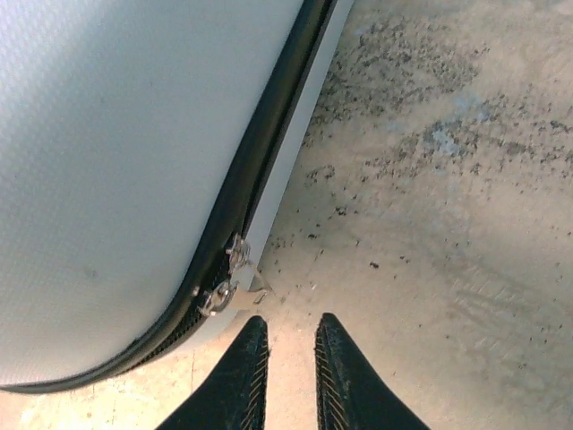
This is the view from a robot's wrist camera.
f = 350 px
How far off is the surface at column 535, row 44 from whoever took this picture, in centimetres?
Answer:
27.0
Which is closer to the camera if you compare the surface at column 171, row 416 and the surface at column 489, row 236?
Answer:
surface at column 171, row 416
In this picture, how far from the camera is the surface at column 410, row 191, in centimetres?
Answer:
23.8
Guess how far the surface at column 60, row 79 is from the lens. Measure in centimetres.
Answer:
7.0
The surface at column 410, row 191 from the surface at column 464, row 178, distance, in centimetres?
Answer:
3.7
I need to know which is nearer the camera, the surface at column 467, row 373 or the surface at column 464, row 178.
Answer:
surface at column 467, row 373
